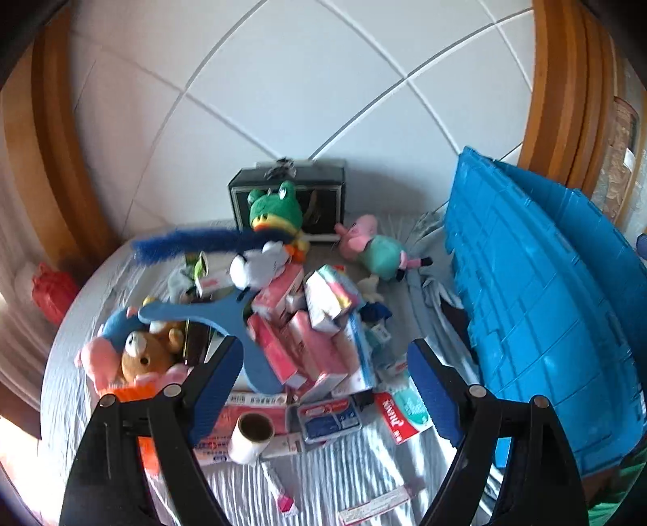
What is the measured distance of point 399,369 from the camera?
1.124ft

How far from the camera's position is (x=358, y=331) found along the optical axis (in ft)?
1.099

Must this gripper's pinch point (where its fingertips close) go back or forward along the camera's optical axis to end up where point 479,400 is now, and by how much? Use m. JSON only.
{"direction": "back", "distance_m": 0.069}

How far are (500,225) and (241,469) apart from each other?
0.498 metres

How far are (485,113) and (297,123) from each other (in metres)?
0.532

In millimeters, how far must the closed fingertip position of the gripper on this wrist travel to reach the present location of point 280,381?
189

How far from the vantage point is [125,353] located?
284 millimetres

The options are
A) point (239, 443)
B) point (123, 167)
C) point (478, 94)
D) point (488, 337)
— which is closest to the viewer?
point (239, 443)

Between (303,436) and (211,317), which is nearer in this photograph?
(303,436)

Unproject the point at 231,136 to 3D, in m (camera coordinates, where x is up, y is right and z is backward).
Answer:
(0.346, -0.232, -0.538)

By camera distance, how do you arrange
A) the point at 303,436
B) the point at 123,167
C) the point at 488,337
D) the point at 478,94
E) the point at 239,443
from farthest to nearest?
1. the point at 123,167
2. the point at 478,94
3. the point at 488,337
4. the point at 303,436
5. the point at 239,443

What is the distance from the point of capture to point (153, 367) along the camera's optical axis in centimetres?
29.0

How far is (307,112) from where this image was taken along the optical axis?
1.693 feet

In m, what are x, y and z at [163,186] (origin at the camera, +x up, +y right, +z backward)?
(0.256, -0.473, -0.604)

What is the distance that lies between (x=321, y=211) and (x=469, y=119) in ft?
1.662

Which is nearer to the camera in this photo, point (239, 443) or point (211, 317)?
point (239, 443)

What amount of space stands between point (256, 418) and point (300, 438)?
0.077m

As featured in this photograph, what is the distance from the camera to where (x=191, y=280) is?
0.418m

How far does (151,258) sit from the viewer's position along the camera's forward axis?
331mm

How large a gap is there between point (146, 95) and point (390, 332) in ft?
2.661

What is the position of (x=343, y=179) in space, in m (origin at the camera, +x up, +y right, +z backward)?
(0.199, 0.046, -0.508)

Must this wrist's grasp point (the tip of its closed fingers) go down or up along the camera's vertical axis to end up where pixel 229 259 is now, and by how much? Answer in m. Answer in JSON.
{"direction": "up", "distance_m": 0.056}

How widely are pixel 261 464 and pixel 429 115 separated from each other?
0.804 m

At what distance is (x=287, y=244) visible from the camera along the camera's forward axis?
17.75 inches

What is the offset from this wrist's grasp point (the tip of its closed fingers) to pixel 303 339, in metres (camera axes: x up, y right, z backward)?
(-0.054, -0.024, -0.188)

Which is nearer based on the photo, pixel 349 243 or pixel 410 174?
pixel 349 243

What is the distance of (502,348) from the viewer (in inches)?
10.55
